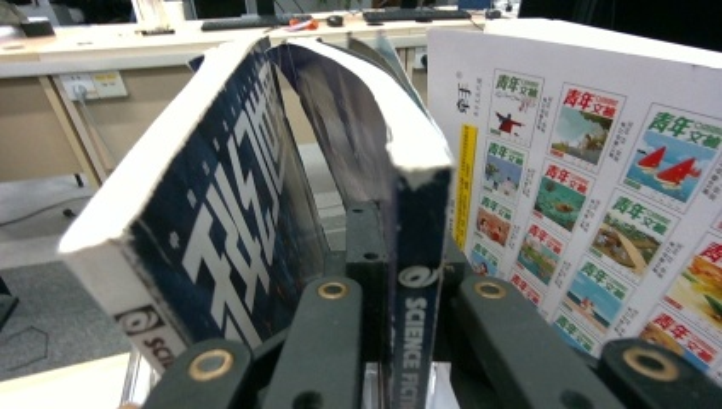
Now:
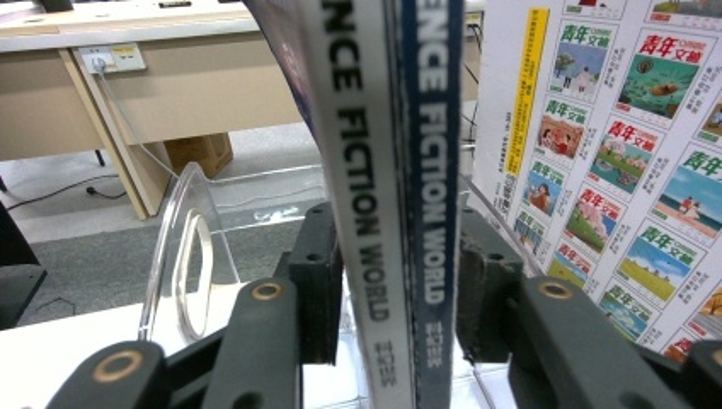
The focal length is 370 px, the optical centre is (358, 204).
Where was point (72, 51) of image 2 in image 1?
[52, 79]
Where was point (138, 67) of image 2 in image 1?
[120, 94]
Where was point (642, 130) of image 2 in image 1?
[552, 236]
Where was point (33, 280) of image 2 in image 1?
[3, 309]
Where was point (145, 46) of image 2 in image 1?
[127, 74]
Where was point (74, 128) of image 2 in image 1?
[52, 153]
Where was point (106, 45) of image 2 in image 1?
[87, 72]
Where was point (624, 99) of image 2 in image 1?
[537, 208]
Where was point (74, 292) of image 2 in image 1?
[47, 320]
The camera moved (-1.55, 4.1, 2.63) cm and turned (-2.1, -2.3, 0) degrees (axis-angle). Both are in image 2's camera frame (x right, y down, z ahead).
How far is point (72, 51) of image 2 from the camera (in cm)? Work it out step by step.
Same point in image 1: (52, 79)
Lens distortion: small
With the camera's turn undone = (52, 79) rotated by (2.1, 2.3, 0) degrees = (73, 68)
Disparity in y = 68 - 51 = 17 px
Pixels from centre = 68 - 204 = -136 px
Depth = (focal length × move down - pixels from centre × move ahead) / disparity = (370 × 4.1 - (-136) × 2.63) / 17 = (1517 - (-357.68)) / 17 = 1874.68 / 17 = 110.3 cm
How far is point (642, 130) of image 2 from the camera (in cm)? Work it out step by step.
Same point in image 1: (552, 236)
Lens distortion: small
With the camera's turn undone = (552, 236) rotated by (2.1, 2.3, 0) degrees = (571, 223)
Disparity in y = 223 - 130 = 93 px
Pixels from centre = 223 - 204 = 19 px
Depth = (focal length × move down - pixels from centre × move ahead) / disparity = (370 × 4.1 - 19 × 2.63) / 93 = (1517 - 49.97) / 93 = 1467.03 / 93 = 15.8 cm
